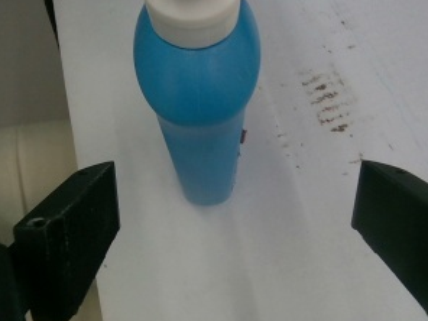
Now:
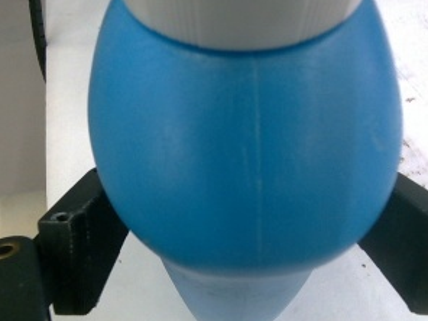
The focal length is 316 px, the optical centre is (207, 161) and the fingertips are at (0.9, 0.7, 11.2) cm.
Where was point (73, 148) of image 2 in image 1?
[87, 83]
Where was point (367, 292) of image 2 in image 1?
[299, 182]
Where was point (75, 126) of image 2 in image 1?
[88, 65]
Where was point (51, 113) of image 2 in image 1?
[65, 55]
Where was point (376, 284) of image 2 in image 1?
[305, 177]
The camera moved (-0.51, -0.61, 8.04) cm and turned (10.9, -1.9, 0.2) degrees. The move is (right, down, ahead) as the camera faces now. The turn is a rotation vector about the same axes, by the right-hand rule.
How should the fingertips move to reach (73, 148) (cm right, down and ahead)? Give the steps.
Match in image 1: (87, 83)
Lens distortion: small
Corrected for the turn = (87, 83) rotated by (-10.9, 1.9, -0.2) degrees = (102, 146)
Parallax in x = 102 − 73 = 29 px
Pixels from centre = 102 − 207 = -105 px
Depth = (focal length × move right − pixels from centre × move ahead) / parallax = (316 × (-0.51) − (-105) × 8.04) / 29 = (-161.16 − (-844.2)) / 29 = 683.04 / 29 = 23.6 cm
Right of the camera = (x − centre x) × depth / focal length = (73 − 207) × 23.6 / 316 = -10.0 cm
Down from the camera = (y − centre y) × depth / focal length = (148 − 161) × 23.6 / 316 = -1.0 cm
From the fingertips = (right, down, depth) − fingertips = (-10.0, -1.0, 23.6) − (0.9, 0.7, 11.2) = (-10.9, -1.7, 12.4) cm
Between the fingers? no
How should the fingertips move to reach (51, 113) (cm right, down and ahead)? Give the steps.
Match in image 1: (65, 55)
Lens distortion: small
Corrected for the turn = (65, 55) rotated by (-10.9, 1.9, -0.2) degrees = (83, 120)
Parallax in x = 83 − 51 = 32 px
Pixels from centre = 83 − 207 = -124 px
Depth = (focal length × move right − pixels from centre × move ahead) / parallax = (316 × (-0.51) − (-124) × 8.04) / 32 = (-161.16 − (-996.96)) / 32 = 835.8 / 32 = 26.1 cm
Right of the camera = (x − centre x) × depth / focal length = (51 − 207) × 26.1 / 316 = -12.9 cm
Down from the camera = (y − centre y) × depth / focal length = (113 − 161) × 26.1 / 316 = -4.0 cm
From the fingertips = (right, down, depth) − fingertips = (-12.9, -4.0, 26.1) − (0.9, 0.7, 11.2) = (-13.8, -4.7, 14.9) cm
Between the fingers? no
